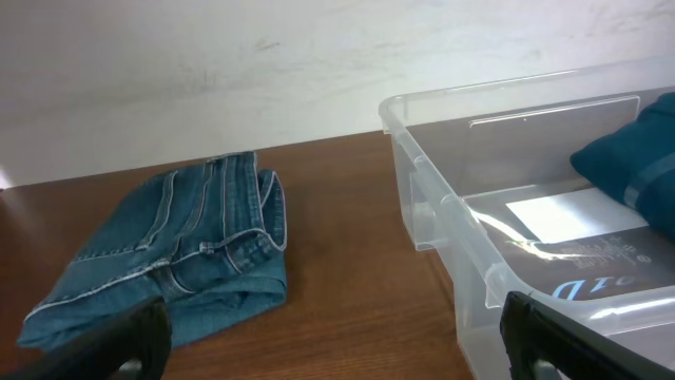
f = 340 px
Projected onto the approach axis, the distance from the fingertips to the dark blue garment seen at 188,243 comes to 7.3 inches.
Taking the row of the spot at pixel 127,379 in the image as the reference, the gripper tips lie above it.
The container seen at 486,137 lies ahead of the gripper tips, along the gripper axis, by 11.6 inches.
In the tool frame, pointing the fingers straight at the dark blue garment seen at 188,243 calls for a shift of 5.3 inches to the left and 4.2 inches down.
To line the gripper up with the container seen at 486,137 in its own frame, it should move 6.4 inches to the right and 1.6 inches down.
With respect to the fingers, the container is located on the right.
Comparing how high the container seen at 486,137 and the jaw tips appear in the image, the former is higher.
